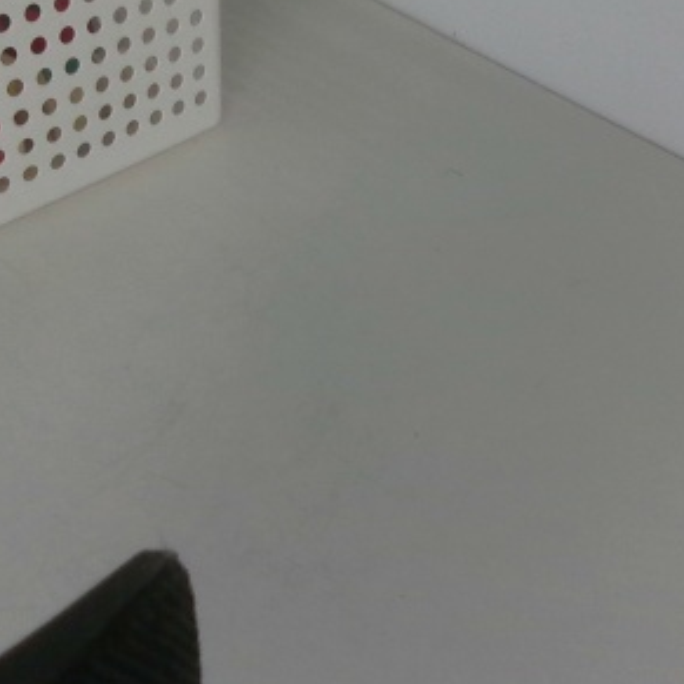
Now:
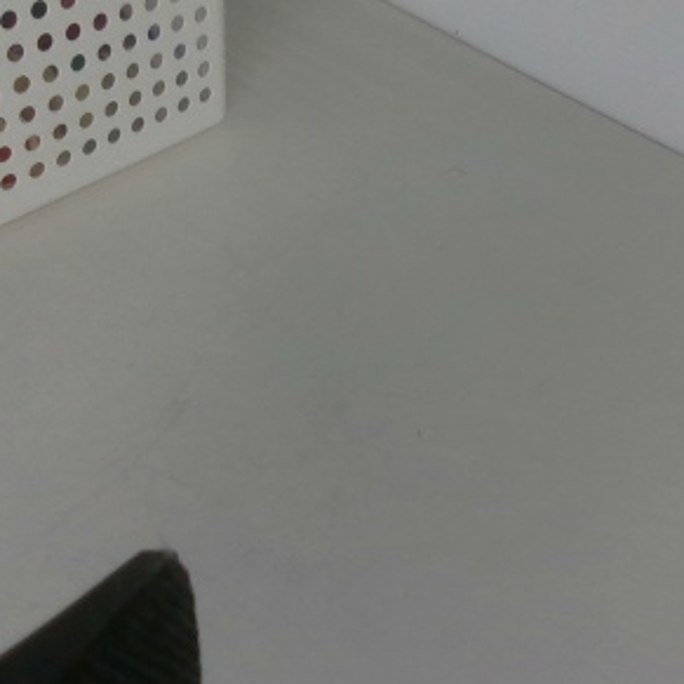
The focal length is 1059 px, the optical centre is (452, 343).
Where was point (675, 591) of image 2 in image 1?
[673, 592]
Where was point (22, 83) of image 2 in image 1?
[16, 86]
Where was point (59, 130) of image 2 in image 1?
[54, 133]
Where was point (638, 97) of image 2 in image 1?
[633, 98]
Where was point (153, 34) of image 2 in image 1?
[148, 37]
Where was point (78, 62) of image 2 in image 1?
[72, 65]
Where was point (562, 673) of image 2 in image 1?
[560, 675]
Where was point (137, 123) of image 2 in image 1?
[132, 126]
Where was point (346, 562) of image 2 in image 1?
[343, 565]
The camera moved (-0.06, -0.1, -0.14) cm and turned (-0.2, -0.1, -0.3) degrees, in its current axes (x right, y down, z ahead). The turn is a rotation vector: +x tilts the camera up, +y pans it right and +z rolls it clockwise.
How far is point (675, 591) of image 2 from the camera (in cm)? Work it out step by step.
In image 1: (673, 592)
Lens distortion: small
Corrected for the turn = (673, 592) rotated by (0.2, 0.1, 0.3) degrees = (673, 589)
Shift in x = 673 - 675 = -2 px, too small to triangulate
Depth ≈ 40.3 cm
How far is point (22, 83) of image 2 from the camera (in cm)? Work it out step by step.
In image 1: (16, 86)
Lens distortion: small
Corrected for the turn = (16, 86) rotated by (0.2, 0.1, 0.3) degrees = (19, 80)
Shift in x = 19 - 22 = -3 px, too small to triangulate
Depth ≈ 49.1 cm
